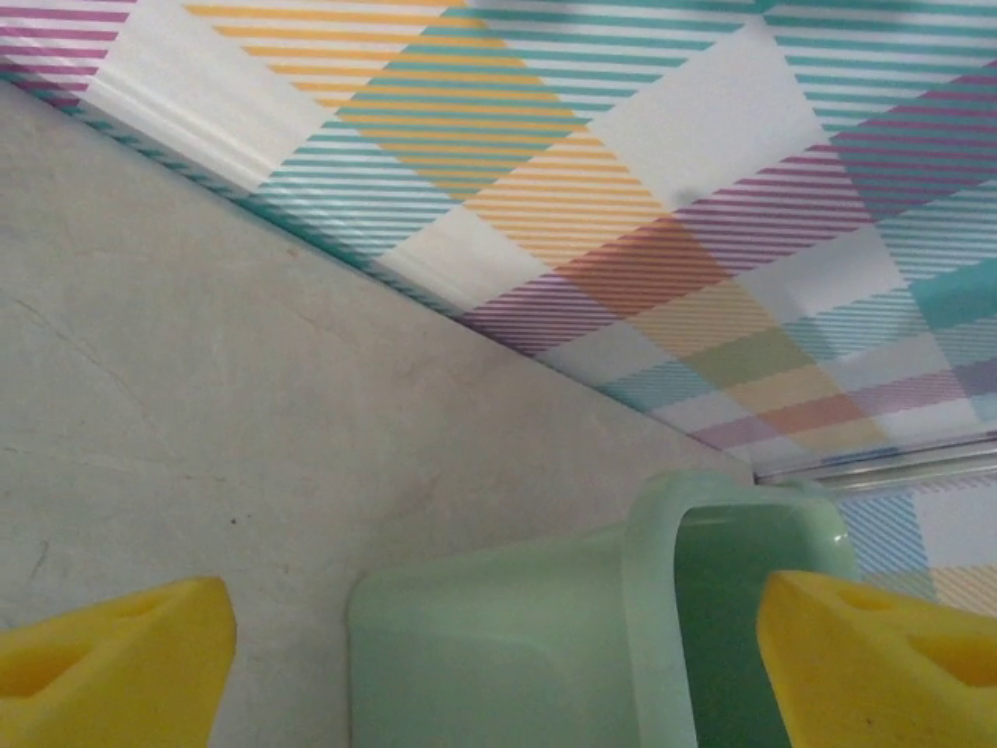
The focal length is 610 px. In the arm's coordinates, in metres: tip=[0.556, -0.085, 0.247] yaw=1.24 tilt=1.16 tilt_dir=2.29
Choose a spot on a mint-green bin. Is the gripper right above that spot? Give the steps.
Mint-green bin: at (541, 642)
Where the gripper would land: (42, 654)
Error right in the picture ≈ 0.120 m
Error up in the picture ≈ 0.003 m
Picture right, in the arm's axes = (cos(yaw), sin(yaw)) = (cos(1.24), sin(1.24)) = (0.325, 0.946)
Picture up, in the arm's axes = (-sin(yaw), cos(yaw)) = (-0.946, 0.325)
Move = error right × picture right + error up × picture up = 0.120 × (0.325, 0.946) + 0.003 × (-0.946, 0.325) = (0.036, 0.114) m
Goal = tip + move = (0.556, -0.085) + (0.036, 0.114) = (0.592, 0.029) m
Distance to move = √(0.036² + 0.114²) = 0.120 m
Lined up (within 0.02 m)? 0.120 ≥ 0.02, so no
